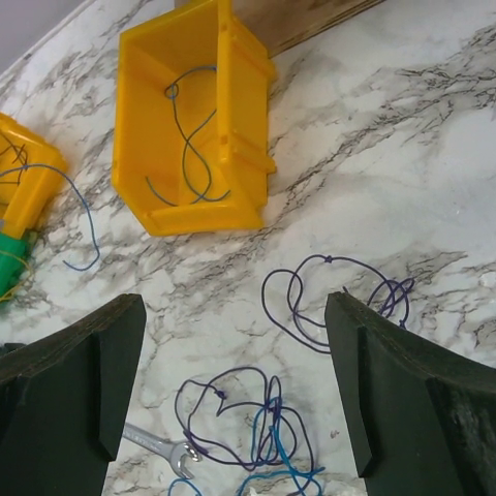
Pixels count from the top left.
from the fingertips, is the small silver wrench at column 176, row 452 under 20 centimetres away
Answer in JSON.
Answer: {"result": false}
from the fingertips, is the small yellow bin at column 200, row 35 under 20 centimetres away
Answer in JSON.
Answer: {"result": false}
